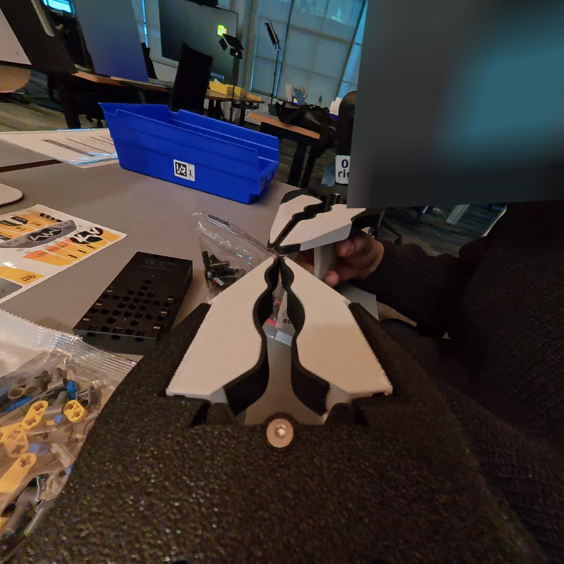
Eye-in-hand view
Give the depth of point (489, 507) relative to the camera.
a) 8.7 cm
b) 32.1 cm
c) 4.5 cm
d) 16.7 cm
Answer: c
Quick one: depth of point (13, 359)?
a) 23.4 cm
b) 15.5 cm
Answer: b
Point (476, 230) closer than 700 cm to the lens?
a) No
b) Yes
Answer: b
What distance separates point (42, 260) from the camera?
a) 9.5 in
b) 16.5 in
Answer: a
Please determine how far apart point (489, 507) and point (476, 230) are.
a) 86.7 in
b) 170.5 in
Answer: b
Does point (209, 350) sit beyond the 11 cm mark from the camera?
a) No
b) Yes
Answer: a
